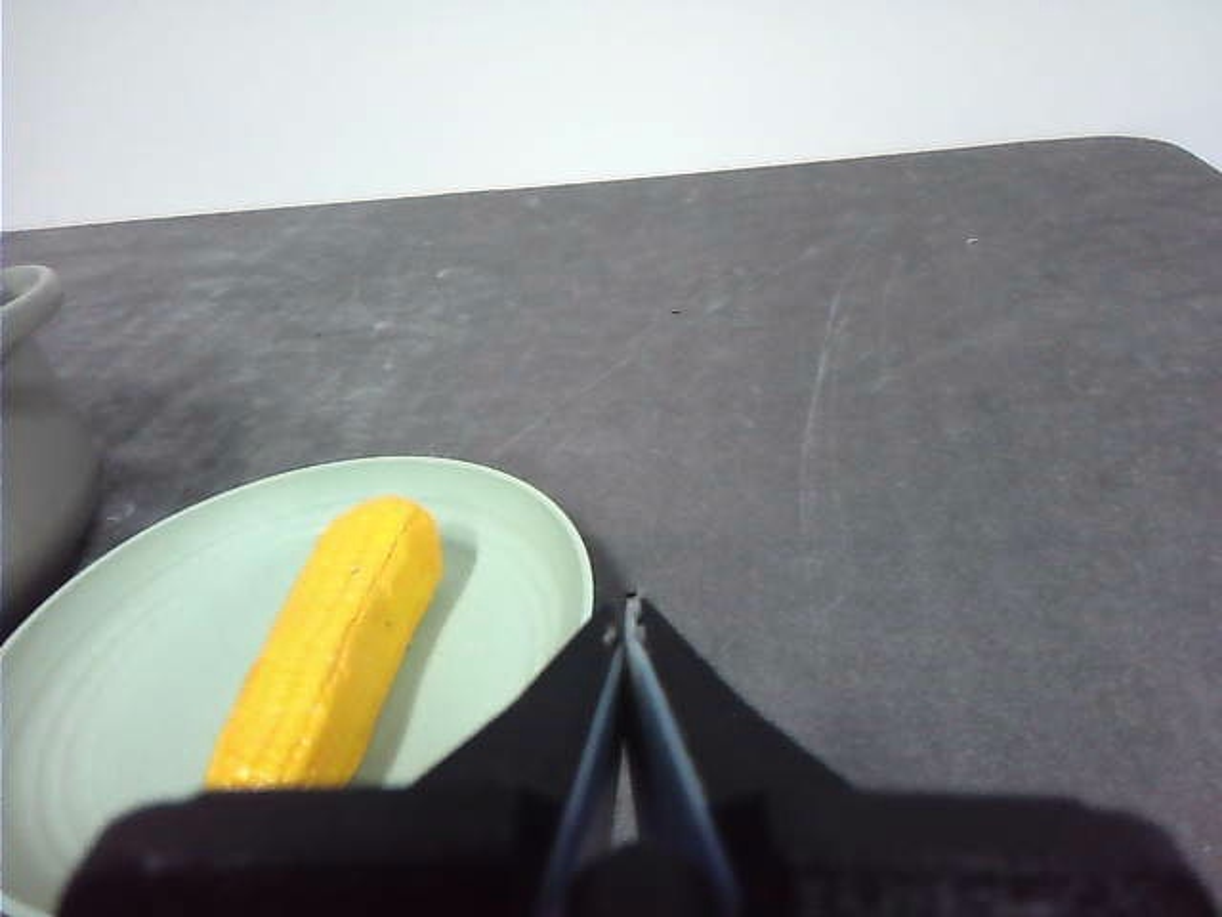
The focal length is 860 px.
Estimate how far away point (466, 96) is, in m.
0.713
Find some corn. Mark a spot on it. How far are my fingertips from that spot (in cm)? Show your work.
Where the fingertips would meet: at (625, 622), depth ≈ 13.4 cm
Corn: at (335, 642), depth ≈ 25.1 cm
Forward = object depth − fingertip depth = 25.1 − 13.4 = 11.7 cm
Right of the fingertips ≈ -8.5 cm
Down from the fingertips ≈ 2.9 cm
Total distance = √(forward² + right² + down²) = √(11.7² + (-8.5)² + 2.9²) = 14.7 cm
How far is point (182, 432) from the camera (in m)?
0.448
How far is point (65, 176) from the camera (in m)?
0.780
